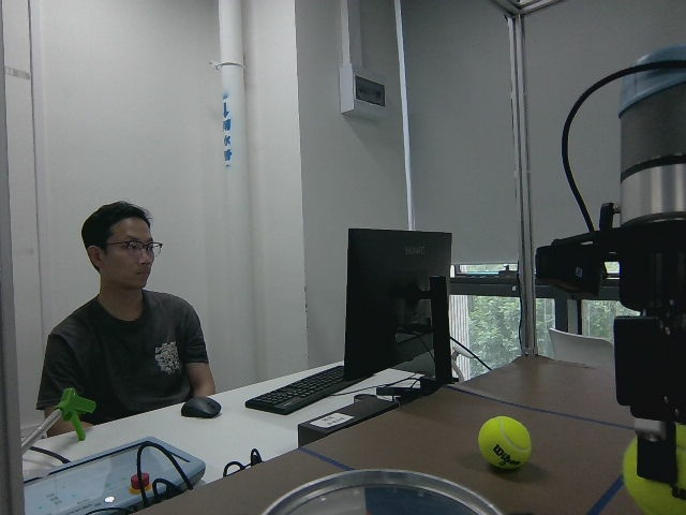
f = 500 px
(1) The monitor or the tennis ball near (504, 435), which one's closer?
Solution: the tennis ball
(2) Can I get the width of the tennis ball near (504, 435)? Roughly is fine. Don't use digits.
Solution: three inches
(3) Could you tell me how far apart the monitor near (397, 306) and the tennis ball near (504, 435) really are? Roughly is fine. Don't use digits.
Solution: twenty-one inches
